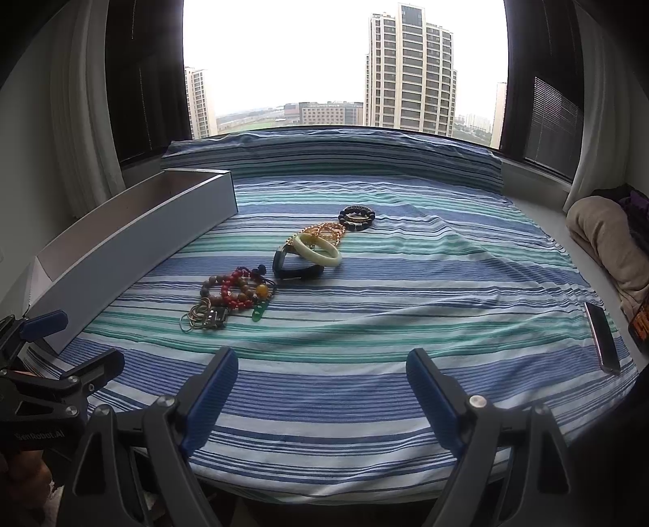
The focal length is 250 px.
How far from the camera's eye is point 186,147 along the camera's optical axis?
28.03 inches

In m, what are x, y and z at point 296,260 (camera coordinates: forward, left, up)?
(0.388, 0.038, 0.031)

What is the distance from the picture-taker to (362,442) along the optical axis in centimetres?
18.5

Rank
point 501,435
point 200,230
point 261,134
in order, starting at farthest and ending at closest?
point 261,134 > point 200,230 > point 501,435

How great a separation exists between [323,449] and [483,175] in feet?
2.880

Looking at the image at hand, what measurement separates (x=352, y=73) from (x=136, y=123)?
91.5 centimetres

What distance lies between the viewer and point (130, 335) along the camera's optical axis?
269mm

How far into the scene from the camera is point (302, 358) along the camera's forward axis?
10.14 inches

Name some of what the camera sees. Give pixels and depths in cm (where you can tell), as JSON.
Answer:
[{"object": "phone", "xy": [602, 345]}, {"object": "dark watch", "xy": [294, 266], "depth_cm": 37.6}, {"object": "dark bead bracelet", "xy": [357, 217]}, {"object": "pale bangle", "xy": [319, 251]}, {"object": "window", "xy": [345, 61]}]

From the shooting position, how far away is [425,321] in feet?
0.946

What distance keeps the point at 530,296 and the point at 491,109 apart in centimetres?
87.4

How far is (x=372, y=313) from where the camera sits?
0.302 meters

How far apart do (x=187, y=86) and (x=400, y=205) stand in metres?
0.916

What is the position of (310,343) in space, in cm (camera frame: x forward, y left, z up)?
(27.1, 1.2, -7.1)

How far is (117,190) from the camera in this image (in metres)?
0.700

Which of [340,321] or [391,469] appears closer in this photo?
[391,469]

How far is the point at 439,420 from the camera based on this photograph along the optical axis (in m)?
0.072

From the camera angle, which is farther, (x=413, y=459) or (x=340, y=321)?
(x=340, y=321)
